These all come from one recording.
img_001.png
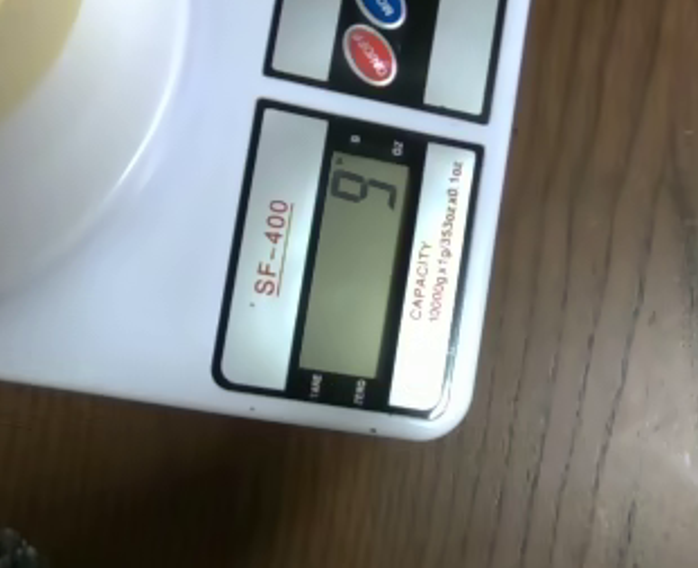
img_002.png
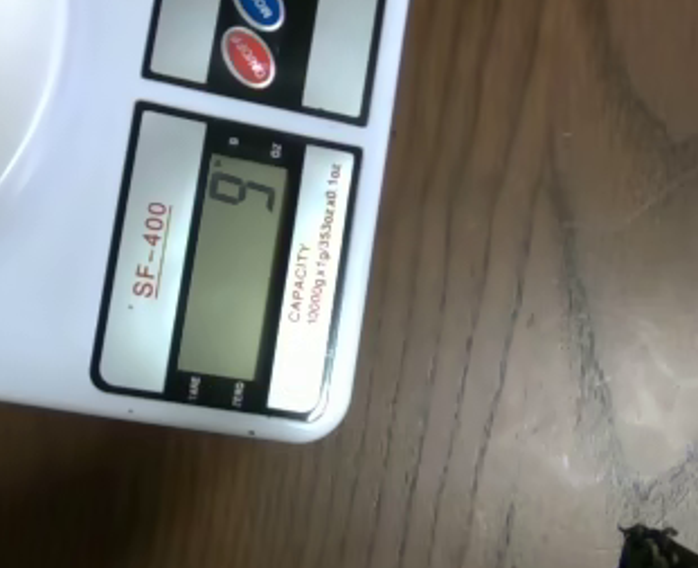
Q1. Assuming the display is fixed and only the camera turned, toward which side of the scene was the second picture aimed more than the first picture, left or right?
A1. Right

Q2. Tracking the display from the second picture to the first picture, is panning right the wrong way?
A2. No

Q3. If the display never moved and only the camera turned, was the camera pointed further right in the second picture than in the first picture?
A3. Yes

